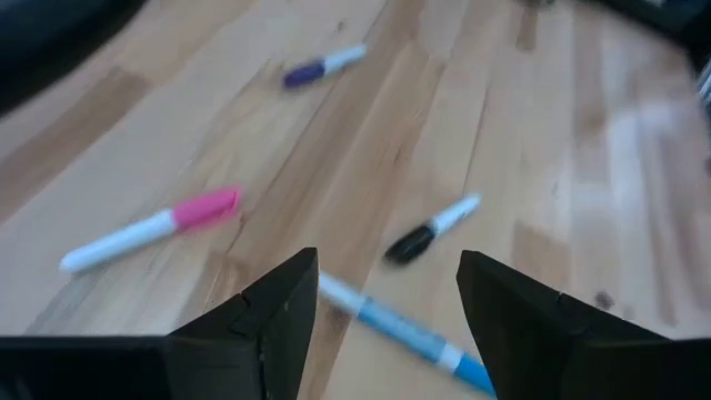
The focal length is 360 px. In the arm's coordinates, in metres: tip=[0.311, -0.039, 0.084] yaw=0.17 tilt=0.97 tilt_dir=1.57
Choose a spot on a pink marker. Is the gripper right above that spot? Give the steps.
Pink marker: pixel (211, 207)
Going straight down, the gripper lands at: (333, 342)
Gap right in the image ≈ -0.074 m
Gap up in the image ≈ 0.065 m
Image right, in the arm's axes = (cos(yaw), sin(yaw)) = (cos(0.17), sin(0.17)) = (0.986, 0.169)
Image up, in the arm's axes = (-sin(yaw), cos(yaw)) = (-0.169, 0.986)
Move = gap right × image right + gap up × image up = -0.074 × (0.986, 0.169) + 0.065 × (-0.169, 0.986) = (-0.084, 0.052) m
New position = tip + move = (0.311, -0.039) + (-0.084, 0.052) = (0.227, 0.013) m
Length of the move = √((-0.084)² + 0.052²) = 0.099 m
Lined up (within 0.02 m)? 0.099 ≥ 0.02, so no
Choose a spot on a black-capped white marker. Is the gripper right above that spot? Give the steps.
Black-capped white marker: pixel (411, 246)
Going straight down, the gripper lands at: (333, 342)
Gap right in the image ≈ 0.043 m
Gap up in the image ≈ 0.055 m
Image right, in the arm's axes = (cos(yaw), sin(yaw)) = (cos(0.17), sin(0.17)) = (0.986, 0.169)
Image up, in the arm's axes = (-sin(yaw), cos(yaw)) = (-0.169, 0.986)
Move = gap right × image right + gap up × image up = 0.043 × (0.986, 0.169) + 0.055 × (-0.169, 0.986) = (0.033, 0.061) m
New position = tip + move = (0.311, -0.039) + (0.033, 0.061) = (0.344, 0.022) m
Length of the move = √(0.033² + 0.061²) = 0.069 m
Lined up (within 0.02 m)? 0.069 ≥ 0.02, so no
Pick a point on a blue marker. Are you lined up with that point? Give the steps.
Blue marker: pixel (314, 70)
Going straight down, the gripper lands at: (333, 342)
Gap right in the image ≈ -0.026 m
Gap up in the image ≈ 0.191 m
Image right, in the arm's axes = (cos(yaw), sin(yaw)) = (cos(0.17), sin(0.17)) = (0.986, 0.169)
Image up, in the arm's axes = (-sin(yaw), cos(yaw)) = (-0.169, 0.986)
Move = gap right × image right + gap up × image up = -0.026 × (0.986, 0.169) + 0.191 × (-0.169, 0.986) = (-0.058, 0.184) m
New position = tip + move = (0.311, -0.039) + (-0.058, 0.184) = (0.253, 0.145) m
Length of the move = √((-0.058)² + 0.184²) = 0.193 m
Lined up (within 0.02 m)? 0.193 ≥ 0.02, so no
